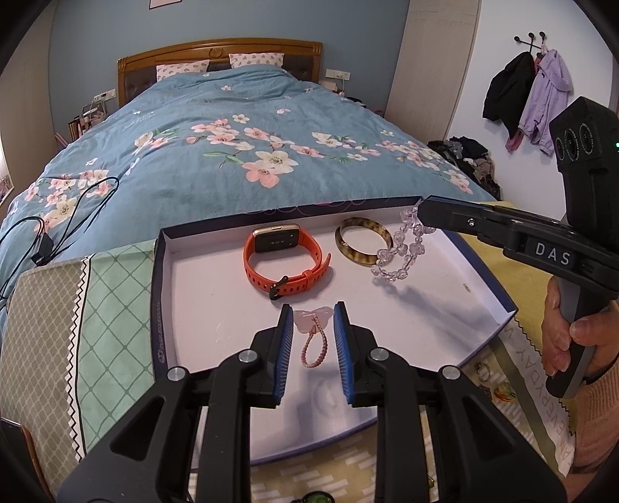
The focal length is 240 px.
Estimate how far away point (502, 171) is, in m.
1.20
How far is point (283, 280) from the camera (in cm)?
17.3
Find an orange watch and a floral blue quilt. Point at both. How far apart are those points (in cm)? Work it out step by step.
Orange watch: at (274, 238), depth: about 20.6 cm
Floral blue quilt: at (248, 138), depth: about 54.0 cm
Difference across the image: about 29.8 cm
Depth difference = 54.0 - 20.6 = 33.4 cm
Total distance = sqrt(difference across the image^2 + depth difference^2) = sqrt(29.8^2 + 33.4^2) = 44.8 cm
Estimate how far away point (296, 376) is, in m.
0.14
